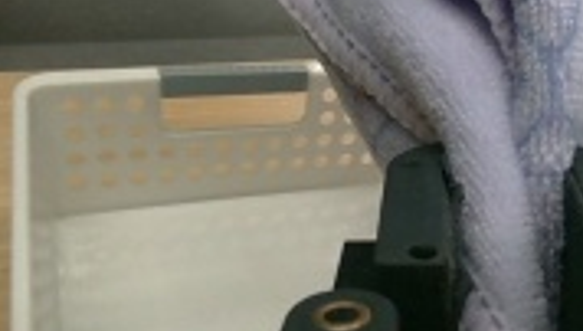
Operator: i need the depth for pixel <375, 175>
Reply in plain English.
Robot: It's roughly 0.450 meters from the lens.
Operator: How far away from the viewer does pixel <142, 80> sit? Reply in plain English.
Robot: Its depth is about 0.378 meters.
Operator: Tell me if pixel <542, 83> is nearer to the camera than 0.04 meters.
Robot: Nope
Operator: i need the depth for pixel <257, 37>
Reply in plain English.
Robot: Estimated at 1.736 meters.
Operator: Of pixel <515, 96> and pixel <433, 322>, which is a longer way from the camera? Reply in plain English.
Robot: The more distant is pixel <515, 96>.
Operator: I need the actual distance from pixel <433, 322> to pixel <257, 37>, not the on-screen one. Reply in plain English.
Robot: Looks like 1.693 meters.
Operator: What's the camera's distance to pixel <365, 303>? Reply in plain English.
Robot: I'd estimate 0.072 meters.
